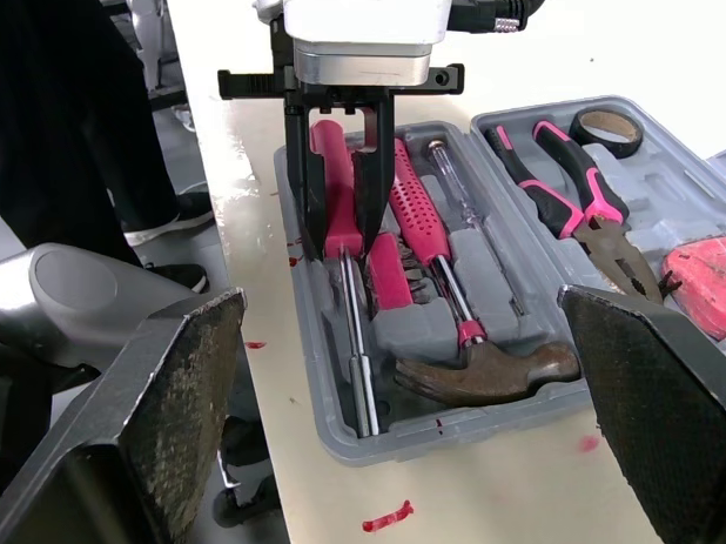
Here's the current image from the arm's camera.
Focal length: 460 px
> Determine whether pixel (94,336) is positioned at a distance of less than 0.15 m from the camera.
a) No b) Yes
a) No
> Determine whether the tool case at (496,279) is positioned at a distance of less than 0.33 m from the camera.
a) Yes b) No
a) Yes
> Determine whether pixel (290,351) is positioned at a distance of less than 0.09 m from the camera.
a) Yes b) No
b) No
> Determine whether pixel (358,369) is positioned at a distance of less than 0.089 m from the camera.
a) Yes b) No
b) No
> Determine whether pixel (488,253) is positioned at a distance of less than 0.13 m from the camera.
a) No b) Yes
a) No
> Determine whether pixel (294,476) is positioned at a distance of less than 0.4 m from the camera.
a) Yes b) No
a) Yes
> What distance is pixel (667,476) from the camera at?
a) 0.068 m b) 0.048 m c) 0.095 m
a) 0.068 m
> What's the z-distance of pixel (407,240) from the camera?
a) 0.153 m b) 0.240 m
b) 0.240 m
